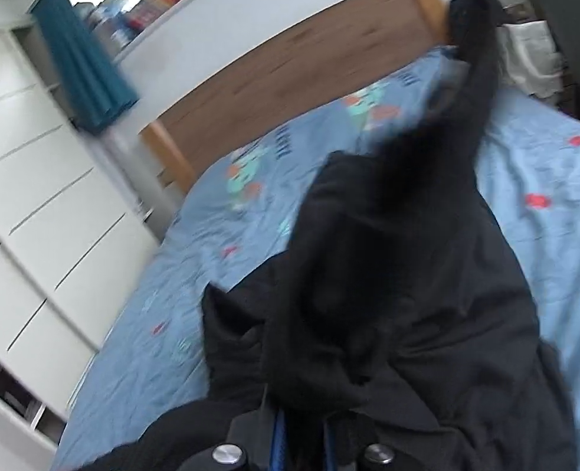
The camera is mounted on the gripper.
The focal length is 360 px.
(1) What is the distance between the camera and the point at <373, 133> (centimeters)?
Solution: 111.4 centimeters
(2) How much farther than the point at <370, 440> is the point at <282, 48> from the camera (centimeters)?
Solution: 141.4 centimeters
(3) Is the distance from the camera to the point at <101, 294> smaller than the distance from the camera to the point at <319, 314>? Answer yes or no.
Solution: no
